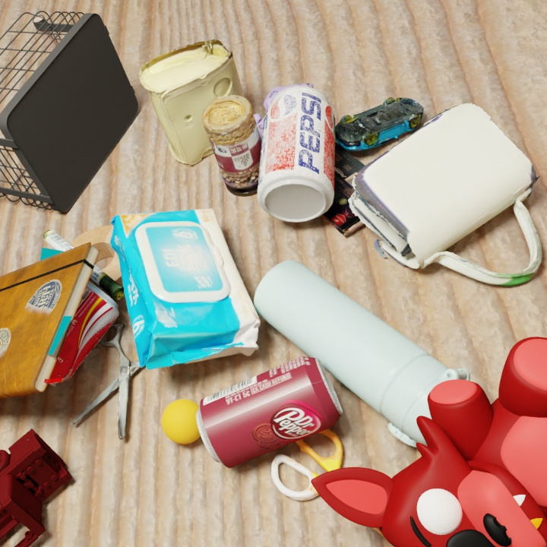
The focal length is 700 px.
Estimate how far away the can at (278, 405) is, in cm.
59.5
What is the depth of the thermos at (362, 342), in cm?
61.3
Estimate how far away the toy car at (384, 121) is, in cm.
78.9
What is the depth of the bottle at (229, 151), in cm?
78.6
